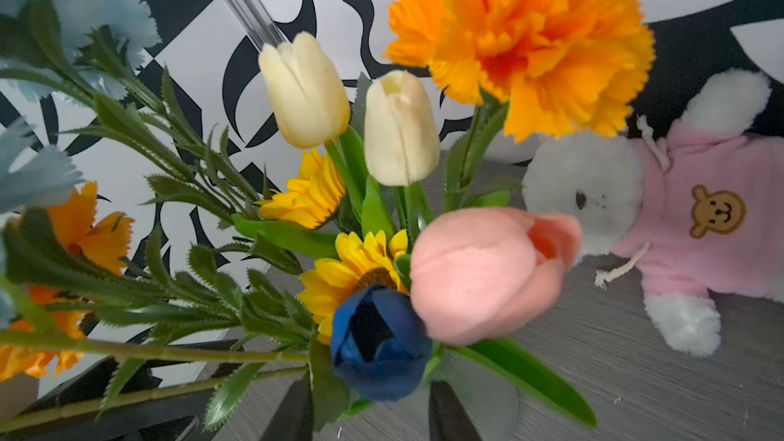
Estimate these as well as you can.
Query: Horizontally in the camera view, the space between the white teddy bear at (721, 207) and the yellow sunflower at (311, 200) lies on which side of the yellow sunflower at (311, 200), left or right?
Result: right
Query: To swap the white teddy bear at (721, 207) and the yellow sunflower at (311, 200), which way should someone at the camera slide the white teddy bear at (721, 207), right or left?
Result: left
